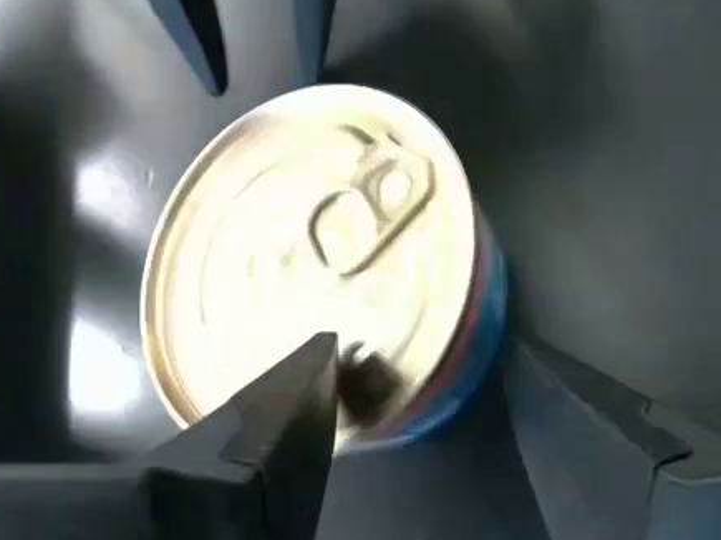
Taking depth into account, the spot at 362,214 and the spot at 63,232 are 0.18 m apart.
The distance from the spot at 454,68 to the spot at 203,156 is 0.08 m.
Between the spot at 587,254 and the spot at 100,67, the one that lies farther from the camera is the spot at 100,67.
The distance from the spot at 461,88 to the spot at 587,254 is 0.07 m.
Seen from the camera, the spot at 461,88 lies at a depth of 0.16 m.
The camera sees the spot at 63,232 at a depth of 0.24 m.
